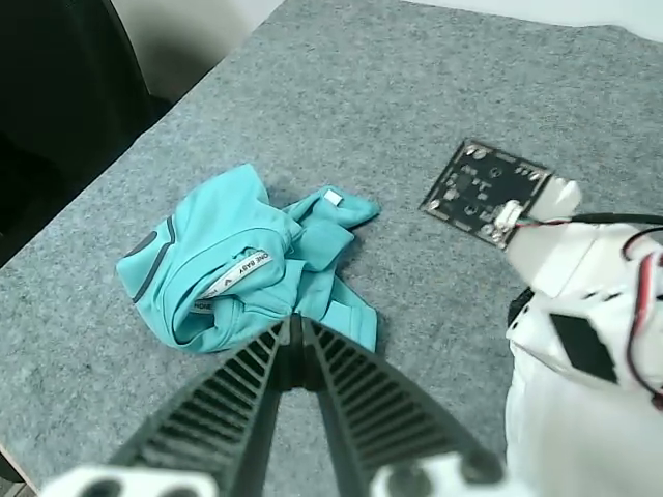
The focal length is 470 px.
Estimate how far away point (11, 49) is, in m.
0.656
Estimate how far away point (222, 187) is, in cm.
37.0
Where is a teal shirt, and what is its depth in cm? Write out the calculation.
Pixel: (208, 269)
Edges: (120, 258), (339, 258)
Apparent size = 339 − 120 = 219 px
Actual size ≈ 16.1 cm
Distance from the camera = focal length × actual size ÷ apparent size = 470 × 16.1 ÷ 219 = 34.6 cm
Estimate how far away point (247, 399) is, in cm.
9.6
